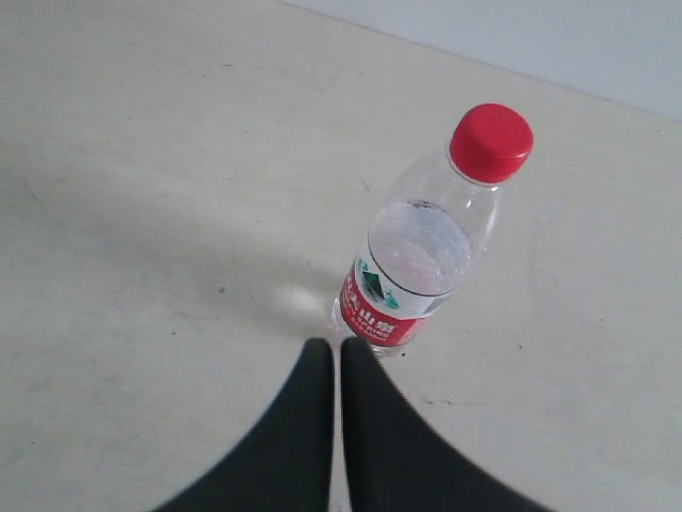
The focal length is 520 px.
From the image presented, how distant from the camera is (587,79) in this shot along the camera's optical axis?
59.2 centimetres

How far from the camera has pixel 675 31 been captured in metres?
0.52

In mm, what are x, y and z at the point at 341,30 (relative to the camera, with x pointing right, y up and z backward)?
(3, 230, -597)

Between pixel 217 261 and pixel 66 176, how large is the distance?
146mm

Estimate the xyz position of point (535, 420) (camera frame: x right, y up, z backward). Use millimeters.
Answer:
(147, -140, -398)

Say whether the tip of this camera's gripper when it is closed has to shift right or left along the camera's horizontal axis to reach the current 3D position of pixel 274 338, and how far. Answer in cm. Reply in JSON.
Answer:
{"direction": "left", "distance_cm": 5.0}

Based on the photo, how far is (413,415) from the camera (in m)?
0.08

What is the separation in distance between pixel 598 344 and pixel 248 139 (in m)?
0.35

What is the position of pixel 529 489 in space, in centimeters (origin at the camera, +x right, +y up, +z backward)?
(13.3, -17.8, -37.1)

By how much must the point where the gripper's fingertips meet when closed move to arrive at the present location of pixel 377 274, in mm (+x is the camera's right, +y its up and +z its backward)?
(21, 10, -183)

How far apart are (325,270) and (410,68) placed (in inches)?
10.89

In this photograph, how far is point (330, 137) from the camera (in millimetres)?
511

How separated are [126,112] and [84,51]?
0.290ft

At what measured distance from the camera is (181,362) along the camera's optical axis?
374 mm

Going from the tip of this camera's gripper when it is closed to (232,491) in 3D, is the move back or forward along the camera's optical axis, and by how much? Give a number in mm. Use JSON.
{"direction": "back", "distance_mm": 57}

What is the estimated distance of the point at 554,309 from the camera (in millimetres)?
453

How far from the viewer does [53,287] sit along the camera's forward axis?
38.6cm

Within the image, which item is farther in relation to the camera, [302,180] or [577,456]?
[302,180]

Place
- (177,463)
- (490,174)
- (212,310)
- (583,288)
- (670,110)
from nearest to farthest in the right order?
(490,174)
(177,463)
(212,310)
(583,288)
(670,110)

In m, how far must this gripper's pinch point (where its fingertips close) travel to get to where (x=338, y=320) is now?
0.27

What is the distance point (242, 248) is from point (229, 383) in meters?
0.11

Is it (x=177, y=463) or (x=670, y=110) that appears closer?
(x=177, y=463)

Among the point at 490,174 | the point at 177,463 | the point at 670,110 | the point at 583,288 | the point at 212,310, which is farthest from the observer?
the point at 670,110

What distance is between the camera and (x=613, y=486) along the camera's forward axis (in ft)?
1.25

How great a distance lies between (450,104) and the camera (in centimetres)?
56.6

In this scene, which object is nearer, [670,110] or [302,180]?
[302,180]

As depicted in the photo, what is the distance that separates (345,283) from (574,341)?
21.2 cm
